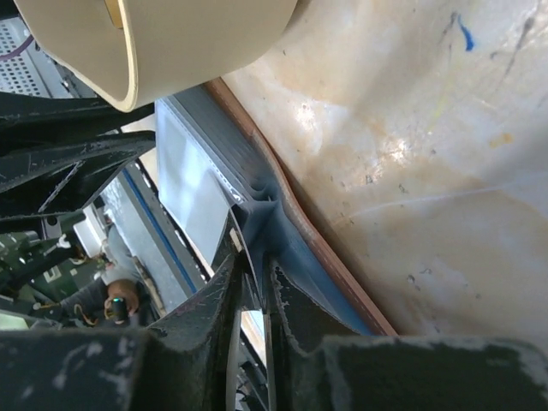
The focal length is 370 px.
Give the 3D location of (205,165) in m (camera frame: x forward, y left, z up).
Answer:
(0.131, 0.025, 0.014)

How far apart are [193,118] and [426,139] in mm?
82

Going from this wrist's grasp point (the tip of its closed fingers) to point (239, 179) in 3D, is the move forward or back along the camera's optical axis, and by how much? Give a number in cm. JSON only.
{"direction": "back", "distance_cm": 2.6}

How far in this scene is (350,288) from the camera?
0.116 meters

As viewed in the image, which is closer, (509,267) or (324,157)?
(509,267)

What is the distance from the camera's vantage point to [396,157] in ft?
0.275

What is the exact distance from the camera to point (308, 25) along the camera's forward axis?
8.7cm

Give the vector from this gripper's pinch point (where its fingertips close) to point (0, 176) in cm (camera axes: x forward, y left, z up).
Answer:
(0.1, 10.6, 3.3)

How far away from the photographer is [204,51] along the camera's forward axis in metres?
0.077

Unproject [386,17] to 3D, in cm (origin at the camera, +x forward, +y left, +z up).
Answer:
(7.0, -2.1, 3.5)

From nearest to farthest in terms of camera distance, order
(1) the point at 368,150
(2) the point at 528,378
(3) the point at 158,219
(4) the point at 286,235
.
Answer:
(2) the point at 528,378 < (1) the point at 368,150 < (4) the point at 286,235 < (3) the point at 158,219

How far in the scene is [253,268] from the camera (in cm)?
14.1

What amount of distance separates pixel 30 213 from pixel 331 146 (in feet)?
0.550

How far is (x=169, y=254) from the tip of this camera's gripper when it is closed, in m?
0.262

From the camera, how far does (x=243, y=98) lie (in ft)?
0.420

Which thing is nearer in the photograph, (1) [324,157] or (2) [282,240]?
(1) [324,157]

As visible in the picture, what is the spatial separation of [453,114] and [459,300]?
0.045 m

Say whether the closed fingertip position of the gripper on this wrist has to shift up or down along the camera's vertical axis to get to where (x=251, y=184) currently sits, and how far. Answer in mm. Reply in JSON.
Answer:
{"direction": "up", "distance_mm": 28}

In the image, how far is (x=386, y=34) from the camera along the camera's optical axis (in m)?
0.072

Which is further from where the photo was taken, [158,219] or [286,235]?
[158,219]

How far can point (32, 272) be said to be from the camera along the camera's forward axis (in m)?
1.056

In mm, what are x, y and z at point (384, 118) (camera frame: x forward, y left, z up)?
(82, -24, 19)

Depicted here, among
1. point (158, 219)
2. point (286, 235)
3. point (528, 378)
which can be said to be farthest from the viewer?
point (158, 219)

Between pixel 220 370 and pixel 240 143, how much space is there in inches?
2.91

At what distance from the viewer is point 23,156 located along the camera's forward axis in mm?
153

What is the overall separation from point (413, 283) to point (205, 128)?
8.3 centimetres

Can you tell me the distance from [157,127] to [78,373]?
0.132m
